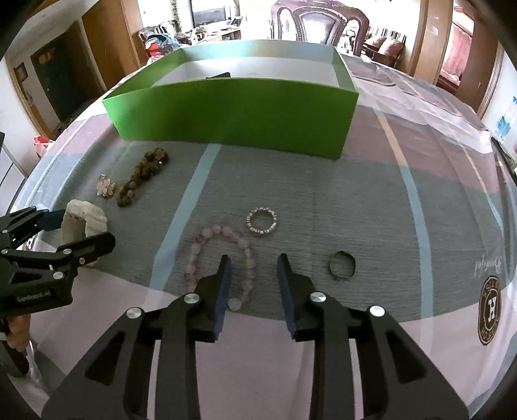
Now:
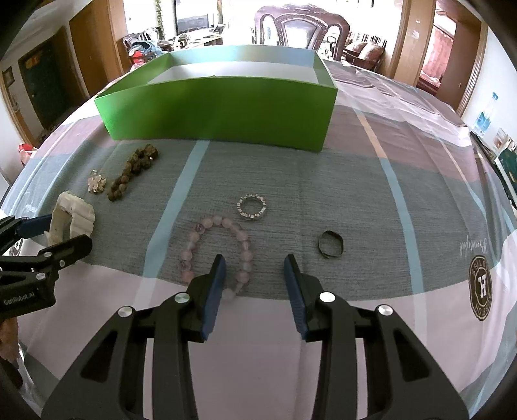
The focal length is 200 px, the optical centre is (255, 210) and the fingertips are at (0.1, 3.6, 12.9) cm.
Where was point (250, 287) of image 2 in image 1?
[255, 306]
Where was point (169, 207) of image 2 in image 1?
[177, 218]
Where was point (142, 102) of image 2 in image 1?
[150, 104]
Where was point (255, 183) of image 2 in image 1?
[266, 194]
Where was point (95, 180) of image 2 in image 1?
[104, 184]
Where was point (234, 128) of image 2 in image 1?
[246, 132]
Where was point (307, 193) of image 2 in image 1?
[320, 206]
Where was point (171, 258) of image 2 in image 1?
[177, 273]
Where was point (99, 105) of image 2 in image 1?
[107, 106]
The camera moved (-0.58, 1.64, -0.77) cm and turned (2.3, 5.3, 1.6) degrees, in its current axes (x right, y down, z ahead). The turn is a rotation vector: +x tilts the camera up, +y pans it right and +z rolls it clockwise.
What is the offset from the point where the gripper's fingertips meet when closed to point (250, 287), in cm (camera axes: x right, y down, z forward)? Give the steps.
Same point in image 1: (255, 306)
Lens distortion: too large to triangulate
Depth by eye ≈ 12.1 cm
Right of the camera ≈ -0.3 cm
Down from the camera ≈ 4.9 cm
Offset = (right, down, depth) - fingertips = (-0.3, 4.9, 12.1) - (0.1, 3.6, 12.9) = (-0.4, 1.3, -0.8) cm
Between the fingers? maybe
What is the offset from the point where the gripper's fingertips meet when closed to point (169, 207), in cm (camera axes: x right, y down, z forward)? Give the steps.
Same point in image 1: (177, 218)
Lens distortion: small
Without the rotation = (177, 218) rotated by (-2.3, -5.3, -1.6) degrees = (155, 229)
Disparity in y = 229 - 207 = 22 px
Pixels from centre = 229 - 210 = 19 px
Depth = (focal length · move down - pixels from centre · move ahead) / disparity = (200 · 1.64 - 19 · (-0.77)) / 22 = (328 - (-14.63)) / 22 = 342.63 / 22 = 15.6 cm
Right of the camera ≈ -7.2 cm
Down from the camera ≈ -0.3 cm
Offset = (right, down, depth) - fingertips = (-7.2, -0.3, 15.6) - (0.1, 3.6, 12.9) = (-7.3, -3.9, 2.7) cm
Between the fingers? no
